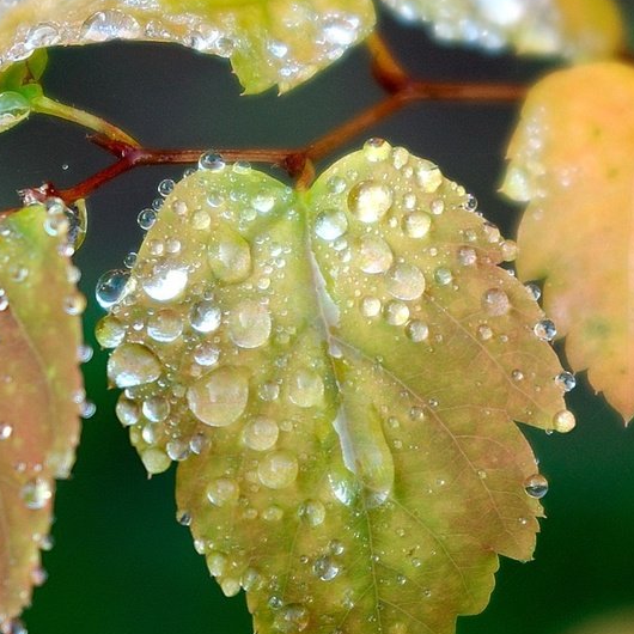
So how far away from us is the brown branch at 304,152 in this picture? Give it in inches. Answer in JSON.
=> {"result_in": 5}
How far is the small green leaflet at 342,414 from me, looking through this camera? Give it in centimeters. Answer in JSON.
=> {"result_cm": 12}
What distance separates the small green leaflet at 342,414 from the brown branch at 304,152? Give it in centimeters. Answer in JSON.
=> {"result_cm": 2}
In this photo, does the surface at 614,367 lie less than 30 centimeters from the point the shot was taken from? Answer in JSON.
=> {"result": true}
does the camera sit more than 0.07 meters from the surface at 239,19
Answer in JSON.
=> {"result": true}
